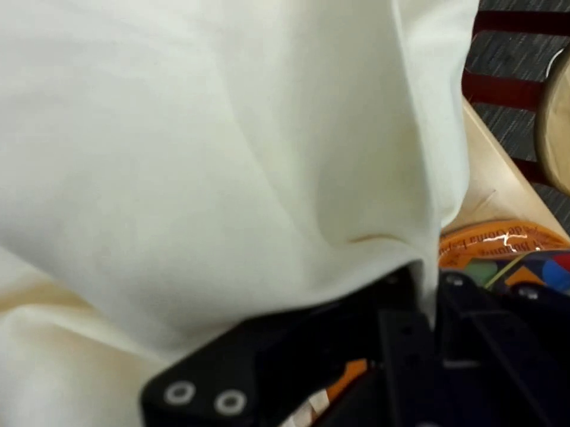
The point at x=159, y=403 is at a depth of 8.1 cm.
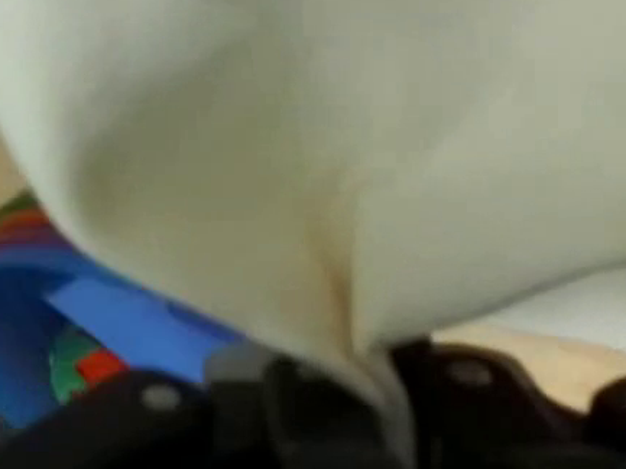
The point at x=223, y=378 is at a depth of 13.5 cm.
